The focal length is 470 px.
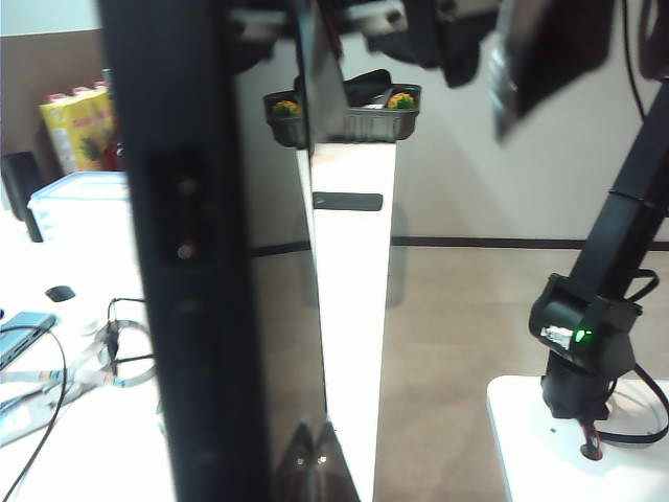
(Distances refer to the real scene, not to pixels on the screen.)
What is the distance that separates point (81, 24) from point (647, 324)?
266.0 centimetres

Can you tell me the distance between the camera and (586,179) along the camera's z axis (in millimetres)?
2200

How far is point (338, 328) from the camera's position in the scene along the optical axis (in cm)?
62.6

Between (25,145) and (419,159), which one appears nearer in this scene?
(25,145)

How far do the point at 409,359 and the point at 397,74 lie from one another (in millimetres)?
1230

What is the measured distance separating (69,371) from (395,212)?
77.61 inches

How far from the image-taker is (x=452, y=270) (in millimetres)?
2233

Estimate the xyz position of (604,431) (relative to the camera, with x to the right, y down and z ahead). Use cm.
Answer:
(25.9, 17.8, 47.3)

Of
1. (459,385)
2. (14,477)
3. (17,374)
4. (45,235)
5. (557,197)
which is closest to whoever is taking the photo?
(14,477)

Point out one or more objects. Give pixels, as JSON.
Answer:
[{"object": "black phone", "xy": [287, 314]}]

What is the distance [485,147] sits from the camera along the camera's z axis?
7.197 ft

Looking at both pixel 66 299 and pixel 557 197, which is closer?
pixel 66 299

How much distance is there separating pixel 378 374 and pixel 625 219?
11.72 inches

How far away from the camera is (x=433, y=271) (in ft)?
7.305

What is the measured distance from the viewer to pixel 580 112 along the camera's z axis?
2068mm

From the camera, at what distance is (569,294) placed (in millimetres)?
430

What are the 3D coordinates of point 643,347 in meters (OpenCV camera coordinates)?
(1.081, 0.345, 1.718)

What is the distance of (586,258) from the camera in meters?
0.424
